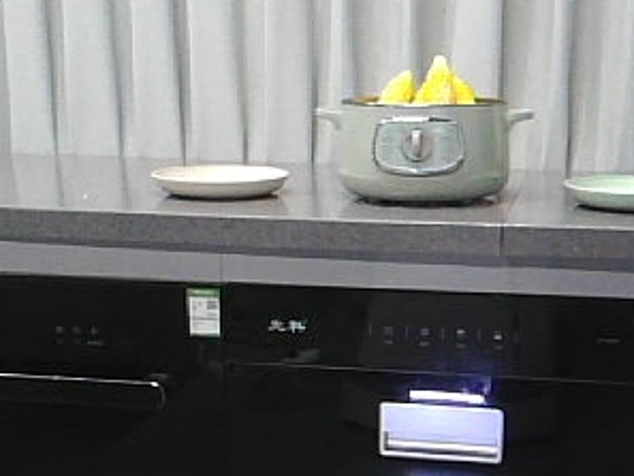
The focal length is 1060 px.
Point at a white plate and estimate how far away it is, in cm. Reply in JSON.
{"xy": [184, 180], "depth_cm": 146.1}
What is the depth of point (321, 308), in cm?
137.2
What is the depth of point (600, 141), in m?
1.87
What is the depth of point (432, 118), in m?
1.37
